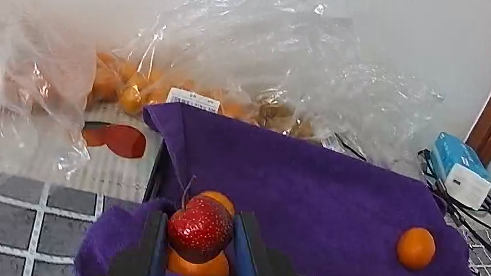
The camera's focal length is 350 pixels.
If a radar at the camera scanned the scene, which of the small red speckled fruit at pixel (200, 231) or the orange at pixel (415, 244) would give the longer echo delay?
the orange

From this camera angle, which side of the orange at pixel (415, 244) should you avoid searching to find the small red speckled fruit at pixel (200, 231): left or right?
right

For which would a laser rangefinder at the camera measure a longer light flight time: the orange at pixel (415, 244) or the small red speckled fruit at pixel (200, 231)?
the orange

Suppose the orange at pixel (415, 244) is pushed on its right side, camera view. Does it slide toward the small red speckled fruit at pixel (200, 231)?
yes

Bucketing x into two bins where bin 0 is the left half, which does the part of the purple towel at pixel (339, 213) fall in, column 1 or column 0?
column 1

